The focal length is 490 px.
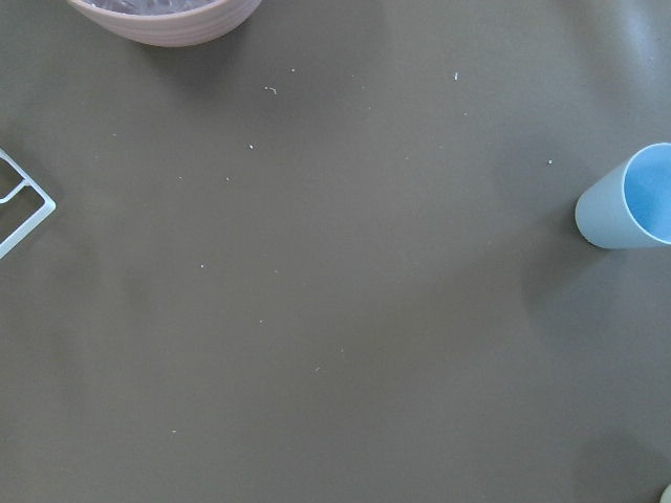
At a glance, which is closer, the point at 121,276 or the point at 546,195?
the point at 121,276

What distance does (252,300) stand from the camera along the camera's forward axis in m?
0.415

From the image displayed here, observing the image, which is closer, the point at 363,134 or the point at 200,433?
the point at 200,433

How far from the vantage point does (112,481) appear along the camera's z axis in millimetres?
391

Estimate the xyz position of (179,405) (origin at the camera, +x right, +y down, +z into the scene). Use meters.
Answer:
(-0.128, 0.124, 0.401)

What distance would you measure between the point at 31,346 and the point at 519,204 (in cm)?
43.4

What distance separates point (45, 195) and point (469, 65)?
15.53 inches

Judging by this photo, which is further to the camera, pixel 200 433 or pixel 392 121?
pixel 392 121

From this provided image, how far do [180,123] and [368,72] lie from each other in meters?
0.175

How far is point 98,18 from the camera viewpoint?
1.159 ft

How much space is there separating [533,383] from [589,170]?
0.199 m

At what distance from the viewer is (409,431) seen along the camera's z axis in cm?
40.7

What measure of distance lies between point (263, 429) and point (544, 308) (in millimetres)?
262

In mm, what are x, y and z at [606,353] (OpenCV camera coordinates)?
(235, 86, 424)

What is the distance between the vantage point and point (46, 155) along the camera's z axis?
423 millimetres

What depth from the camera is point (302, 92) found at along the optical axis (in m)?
0.441

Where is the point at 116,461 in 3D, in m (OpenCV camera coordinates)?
(-0.177, 0.168, 0.393)

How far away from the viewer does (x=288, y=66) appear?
1.455ft

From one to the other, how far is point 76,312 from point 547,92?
0.461m

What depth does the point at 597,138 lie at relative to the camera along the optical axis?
1.473 ft

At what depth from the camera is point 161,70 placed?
437 millimetres
